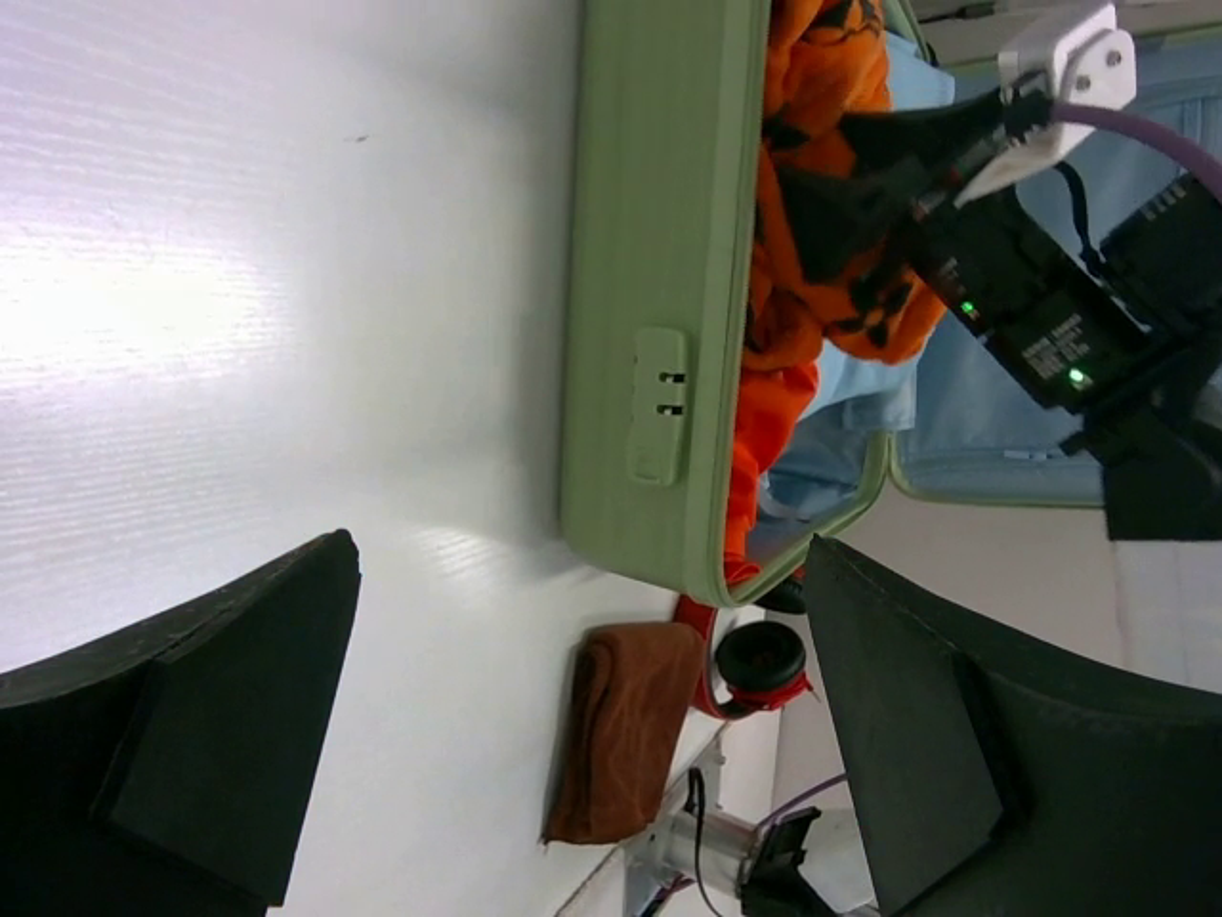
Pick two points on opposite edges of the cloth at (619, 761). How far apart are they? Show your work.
Actual size ≈ 15.5 cm
Opposite edges: (605, 842), (645, 624)
Size in the image = √((645 − 605)² + (842 − 624)²) = 222 px
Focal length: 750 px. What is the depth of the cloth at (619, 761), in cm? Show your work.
Distance from the camera = focal length × actual size / size in the image = 750 × 15.5 / 222 = 52.4 cm
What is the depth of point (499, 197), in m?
0.393
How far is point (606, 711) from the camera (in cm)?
52.1
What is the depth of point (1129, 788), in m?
0.057
